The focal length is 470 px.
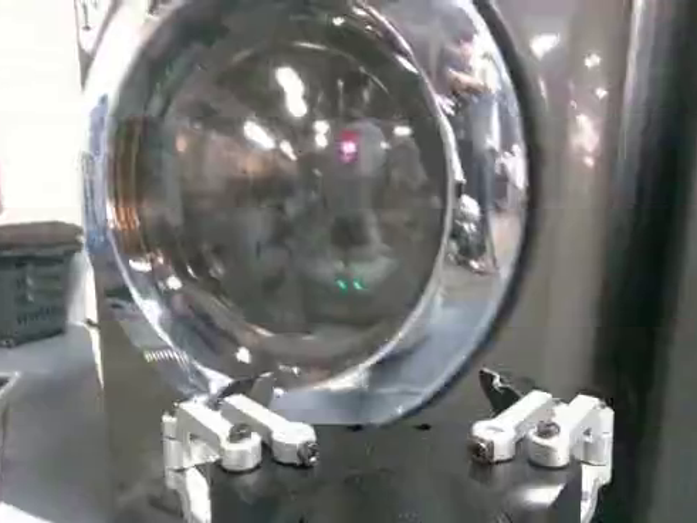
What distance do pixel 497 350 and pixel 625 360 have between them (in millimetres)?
104

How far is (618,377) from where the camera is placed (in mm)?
389

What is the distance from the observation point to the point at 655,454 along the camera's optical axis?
15.28 inches

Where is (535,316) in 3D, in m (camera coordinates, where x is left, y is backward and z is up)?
(-0.160, -0.397, -0.047)

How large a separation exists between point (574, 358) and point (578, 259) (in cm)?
8.7

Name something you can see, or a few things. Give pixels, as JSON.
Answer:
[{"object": "door", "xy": [298, 201]}]

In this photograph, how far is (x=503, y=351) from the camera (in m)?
0.411

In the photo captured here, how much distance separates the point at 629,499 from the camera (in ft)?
1.303

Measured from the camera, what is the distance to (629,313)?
380 millimetres

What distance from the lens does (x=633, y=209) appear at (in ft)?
1.208

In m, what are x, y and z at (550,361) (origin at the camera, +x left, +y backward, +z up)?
(-0.176, -0.403, -0.087)

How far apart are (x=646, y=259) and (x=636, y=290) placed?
0.026 meters

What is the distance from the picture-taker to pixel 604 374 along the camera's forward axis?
0.393 meters

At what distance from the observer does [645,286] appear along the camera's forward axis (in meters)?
0.373

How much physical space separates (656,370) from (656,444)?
65 mm
